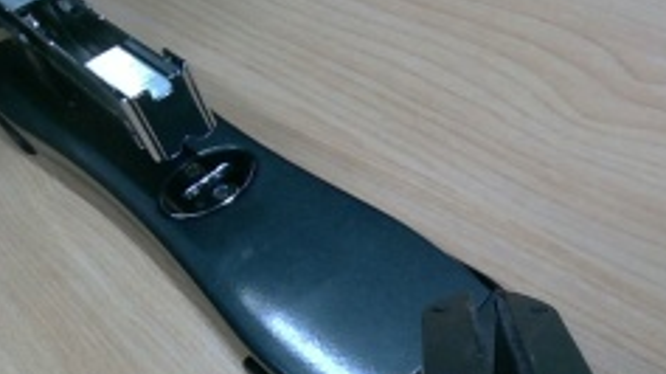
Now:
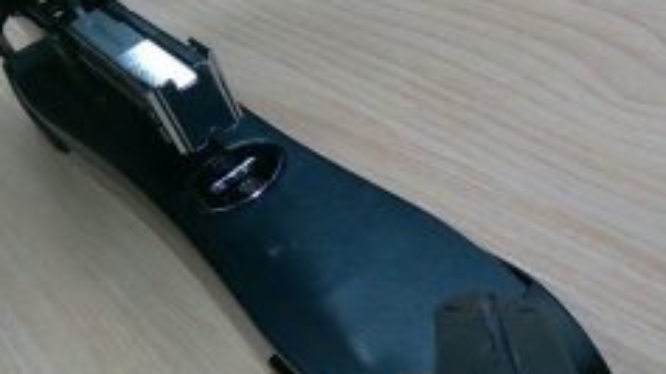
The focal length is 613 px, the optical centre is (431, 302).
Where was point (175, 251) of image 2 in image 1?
[142, 256]
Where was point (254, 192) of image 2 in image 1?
[227, 198]
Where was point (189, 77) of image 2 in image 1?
[164, 87]
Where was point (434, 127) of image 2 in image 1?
[399, 139]
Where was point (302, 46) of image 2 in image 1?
[271, 54]
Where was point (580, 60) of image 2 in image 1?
[541, 77]
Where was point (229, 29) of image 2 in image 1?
[198, 34]
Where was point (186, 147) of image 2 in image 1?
[161, 155]
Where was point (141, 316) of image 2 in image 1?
[108, 320]
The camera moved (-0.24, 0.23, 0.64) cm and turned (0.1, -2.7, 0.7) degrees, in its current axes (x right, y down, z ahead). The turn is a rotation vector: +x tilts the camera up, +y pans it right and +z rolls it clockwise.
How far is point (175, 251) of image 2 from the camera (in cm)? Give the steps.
In image 1: (142, 256)
Lens distortion: small
With the camera's turn undone = (142, 256) rotated by (-0.1, 2.7, -0.7) degrees = (176, 261)
Disparity in y = 261 - 251 = 10 px
Pixels from centre = 261 - 302 = -41 px
Depth = (focal length * move down - pixels from centre * move ahead) / disparity = (613 * 0.23 - (-41) * 0.64) / 10 = (140.99 - (-26.24)) / 10 = 167.23 / 10 = 16.7 cm
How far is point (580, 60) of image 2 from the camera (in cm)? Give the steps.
In image 1: (541, 77)
Lens distortion: small
With the camera's turn undone = (541, 77) rotated by (-0.1, 2.7, -0.7) degrees = (568, 75)
Disparity in y = 75 - 60 = 15 px
Pixels from centre = 75 - 302 = -227 px
Depth = (focal length * move down - pixels from centre * move ahead) / disparity = (613 * 0.23 - (-227) * 0.64) / 15 = (140.99 - (-145.28)) / 15 = 286.27 / 15 = 19.1 cm
